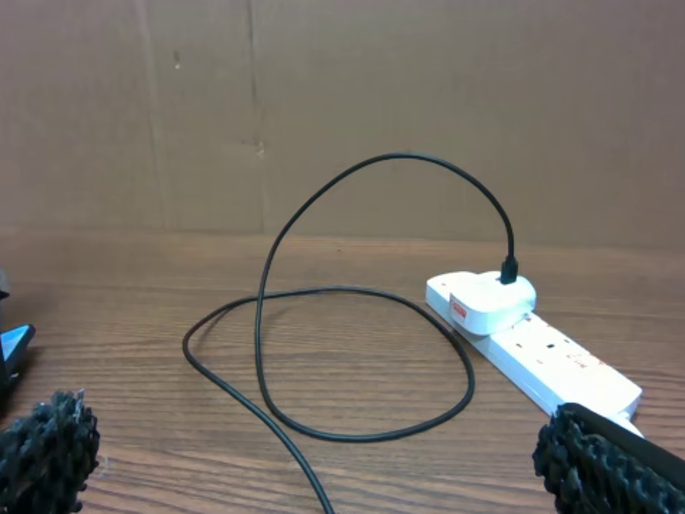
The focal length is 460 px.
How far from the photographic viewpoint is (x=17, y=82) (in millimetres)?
594

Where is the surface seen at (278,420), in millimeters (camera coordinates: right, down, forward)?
(-47, 120, 338)

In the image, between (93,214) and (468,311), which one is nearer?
(468,311)

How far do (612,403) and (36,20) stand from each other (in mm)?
730

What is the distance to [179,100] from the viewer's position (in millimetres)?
586

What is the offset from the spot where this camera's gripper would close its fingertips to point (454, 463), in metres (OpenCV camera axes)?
(0.076, 0.100, 0.209)

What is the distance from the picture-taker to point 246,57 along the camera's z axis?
556 millimetres

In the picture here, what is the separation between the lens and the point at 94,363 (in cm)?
39.4

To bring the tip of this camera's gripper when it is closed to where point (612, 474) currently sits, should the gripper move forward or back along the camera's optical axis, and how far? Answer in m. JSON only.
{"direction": "back", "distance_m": 0.017}

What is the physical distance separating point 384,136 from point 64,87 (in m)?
0.42

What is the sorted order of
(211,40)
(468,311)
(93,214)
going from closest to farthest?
(468,311)
(211,40)
(93,214)

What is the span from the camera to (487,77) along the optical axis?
0.54m

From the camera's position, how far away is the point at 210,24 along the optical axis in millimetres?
544

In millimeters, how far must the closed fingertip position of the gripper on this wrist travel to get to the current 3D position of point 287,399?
274

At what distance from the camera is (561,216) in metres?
0.60

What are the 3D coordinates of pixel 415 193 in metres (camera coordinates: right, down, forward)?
(0.095, -0.083, 0.609)

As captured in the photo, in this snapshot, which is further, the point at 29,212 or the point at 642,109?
the point at 29,212

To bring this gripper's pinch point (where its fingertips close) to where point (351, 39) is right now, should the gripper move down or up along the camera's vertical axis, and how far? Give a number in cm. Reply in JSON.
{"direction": "up", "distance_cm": 28.8}

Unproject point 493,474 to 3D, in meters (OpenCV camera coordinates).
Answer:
(0.096, 0.138, 0.297)

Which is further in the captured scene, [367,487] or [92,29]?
[92,29]

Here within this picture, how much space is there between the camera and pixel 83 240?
0.63m

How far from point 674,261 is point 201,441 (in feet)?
1.87

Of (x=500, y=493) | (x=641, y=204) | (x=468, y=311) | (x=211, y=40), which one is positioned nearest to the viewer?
(x=500, y=493)

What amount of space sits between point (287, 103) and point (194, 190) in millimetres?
180

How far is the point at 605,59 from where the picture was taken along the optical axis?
0.52 metres

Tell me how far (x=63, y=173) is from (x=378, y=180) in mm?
447

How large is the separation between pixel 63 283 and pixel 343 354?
346 millimetres
